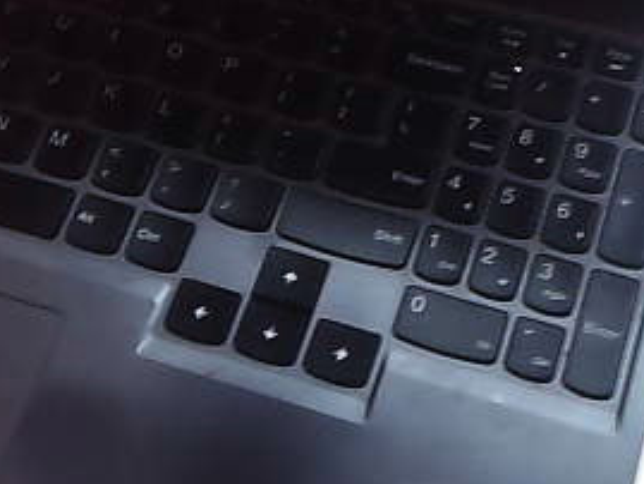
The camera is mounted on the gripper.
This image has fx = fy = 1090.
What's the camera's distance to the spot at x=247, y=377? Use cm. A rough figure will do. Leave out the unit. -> 29
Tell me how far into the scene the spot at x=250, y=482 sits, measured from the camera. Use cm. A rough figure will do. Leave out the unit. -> 29
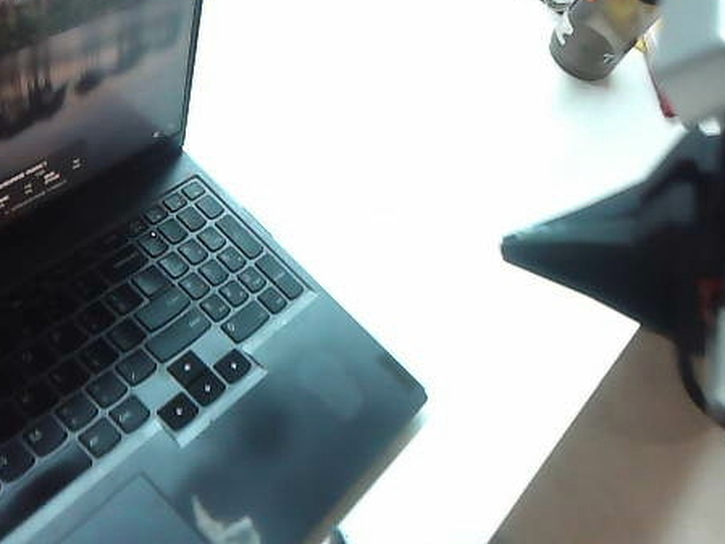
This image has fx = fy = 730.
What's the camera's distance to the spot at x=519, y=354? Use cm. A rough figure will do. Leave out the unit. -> 53
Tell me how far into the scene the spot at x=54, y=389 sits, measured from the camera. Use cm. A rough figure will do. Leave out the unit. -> 39
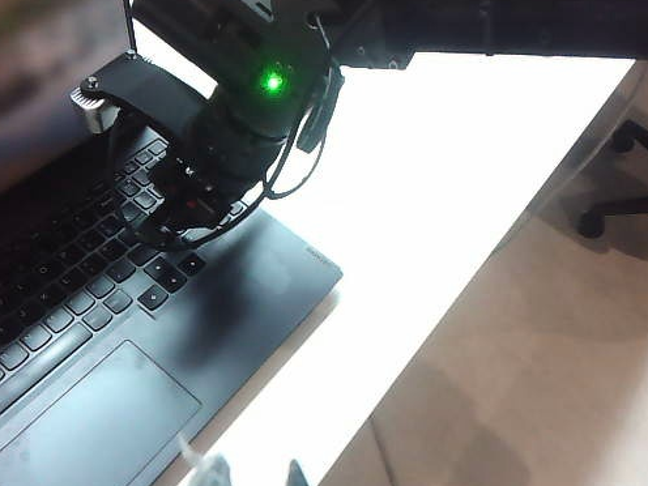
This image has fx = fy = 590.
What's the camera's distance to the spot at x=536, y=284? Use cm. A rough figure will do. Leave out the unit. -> 152
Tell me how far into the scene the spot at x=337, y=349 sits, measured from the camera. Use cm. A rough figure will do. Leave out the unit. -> 48
